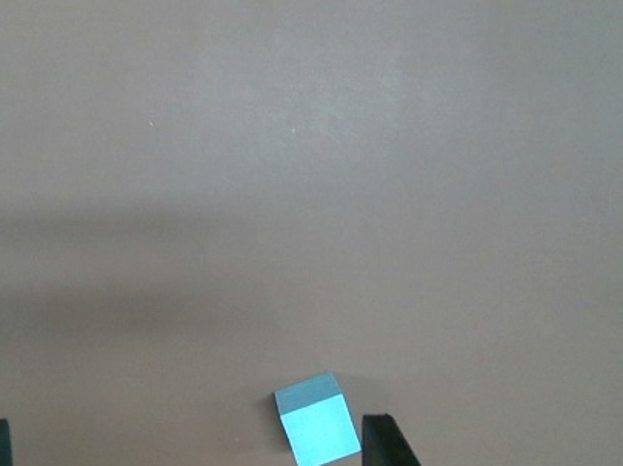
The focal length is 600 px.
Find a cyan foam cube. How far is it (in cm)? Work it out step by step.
Position in the image: (314, 412)
Opposite edges: (303, 382), (331, 460)
Apparent size = sqrt((331 - 303)^2 + (460 - 382)^2) = 83 px
Actual size: about 7.5 cm
Depth = focal length * actual size / apparent size = 600 * 7.5 / 83 = 54.2 cm
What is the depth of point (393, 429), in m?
0.136
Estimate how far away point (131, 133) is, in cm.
57.1
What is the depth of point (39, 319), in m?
0.586
